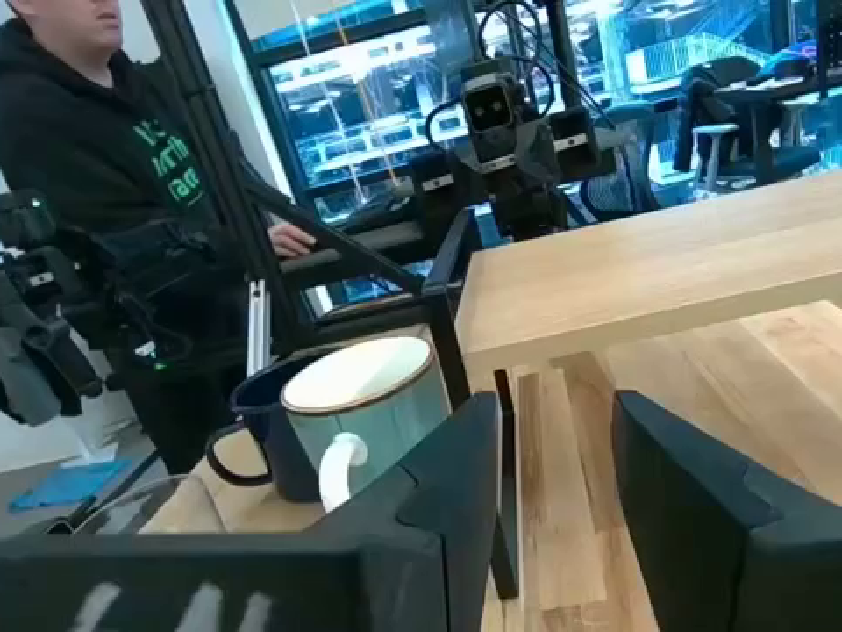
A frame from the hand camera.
<question>If this photo were printed and then turned round through a half circle, which side would the black mug located at [260, 422] be on, left or right?
[A] right [B] left</question>
<answer>[A] right</answer>
<question>If the gripper sweeps from the far left of the camera view to the far right, does it pass the teal mug located at [365, 404] before or after passing its current position?
[A] before [B] after</question>
<answer>[A] before</answer>
